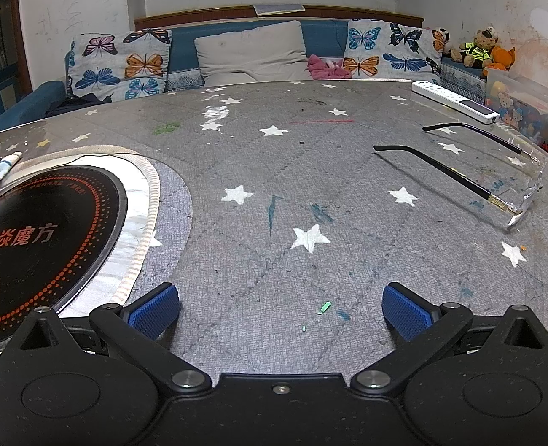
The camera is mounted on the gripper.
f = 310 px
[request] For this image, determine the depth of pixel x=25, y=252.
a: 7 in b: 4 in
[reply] a
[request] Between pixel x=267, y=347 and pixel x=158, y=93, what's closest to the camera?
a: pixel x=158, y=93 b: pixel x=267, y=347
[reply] b
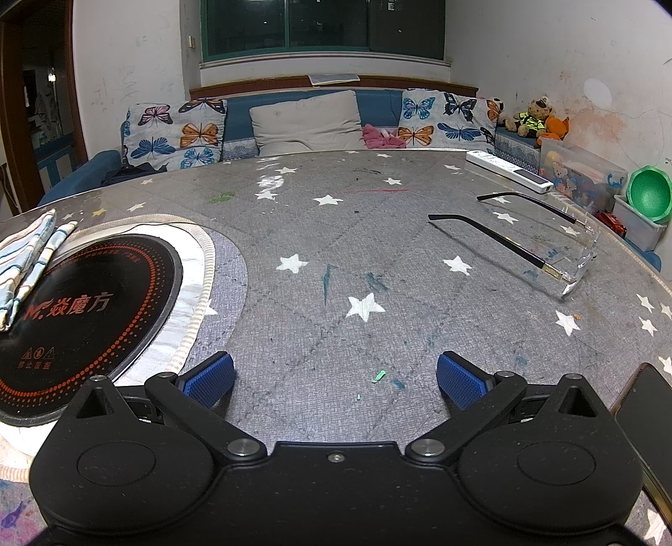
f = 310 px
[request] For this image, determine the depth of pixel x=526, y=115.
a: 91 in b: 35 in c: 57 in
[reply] c
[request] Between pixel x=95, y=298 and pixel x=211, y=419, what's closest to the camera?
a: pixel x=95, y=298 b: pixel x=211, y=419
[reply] b
